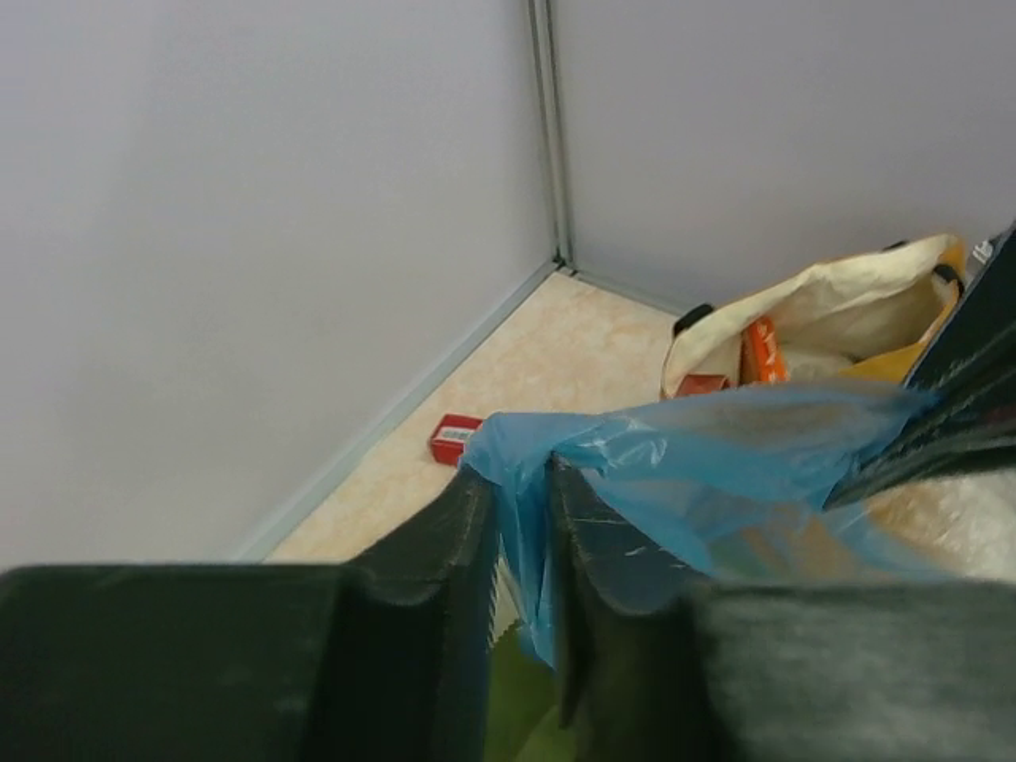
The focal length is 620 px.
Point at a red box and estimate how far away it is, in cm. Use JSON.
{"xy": [453, 432], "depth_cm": 75.2}
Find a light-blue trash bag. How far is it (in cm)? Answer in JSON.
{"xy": [700, 469], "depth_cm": 16.6}
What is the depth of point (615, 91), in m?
0.786
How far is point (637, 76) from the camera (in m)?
0.754
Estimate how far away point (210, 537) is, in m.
0.694
